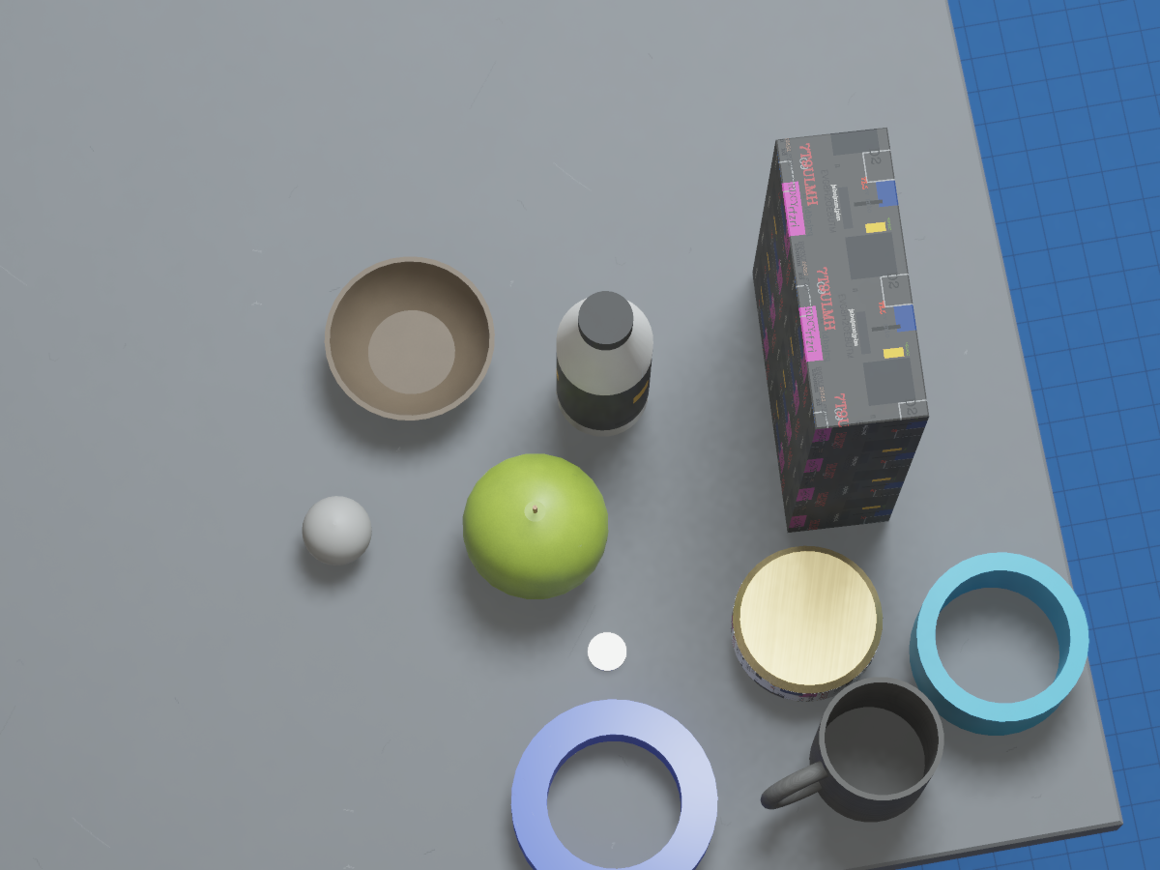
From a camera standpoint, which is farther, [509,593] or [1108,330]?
[1108,330]

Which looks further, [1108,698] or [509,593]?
[1108,698]

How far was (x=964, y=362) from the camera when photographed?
7.220 feet

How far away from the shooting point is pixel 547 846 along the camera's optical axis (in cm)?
210.6

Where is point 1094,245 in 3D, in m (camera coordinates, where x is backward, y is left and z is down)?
(-3.203, -0.437, -0.161)

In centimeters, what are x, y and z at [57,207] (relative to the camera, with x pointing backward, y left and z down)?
(-222.0, 30.8, -13.4)

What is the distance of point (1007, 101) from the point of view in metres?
3.234

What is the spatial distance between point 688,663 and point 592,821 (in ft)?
0.348

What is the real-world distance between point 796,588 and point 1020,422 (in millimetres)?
174

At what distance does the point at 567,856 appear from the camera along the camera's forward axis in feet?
6.906

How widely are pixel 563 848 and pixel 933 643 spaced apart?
23.7cm

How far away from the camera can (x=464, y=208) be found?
222.2 cm

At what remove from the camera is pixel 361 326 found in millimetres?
2193

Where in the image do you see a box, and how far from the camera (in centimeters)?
(838, 330), 194.9 centimeters

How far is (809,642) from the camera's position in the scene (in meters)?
2.124

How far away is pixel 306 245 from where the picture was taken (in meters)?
2.216

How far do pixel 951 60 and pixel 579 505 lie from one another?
371mm
